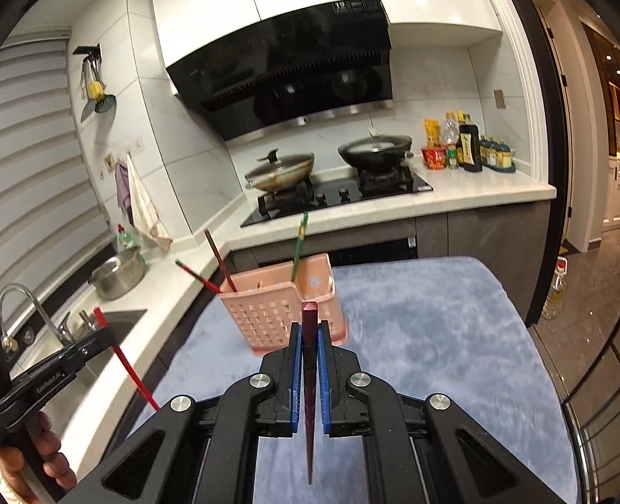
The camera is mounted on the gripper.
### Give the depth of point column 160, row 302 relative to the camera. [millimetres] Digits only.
635

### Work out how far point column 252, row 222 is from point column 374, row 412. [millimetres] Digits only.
996

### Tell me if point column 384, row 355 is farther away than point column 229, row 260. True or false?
False.

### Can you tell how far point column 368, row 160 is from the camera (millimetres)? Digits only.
940

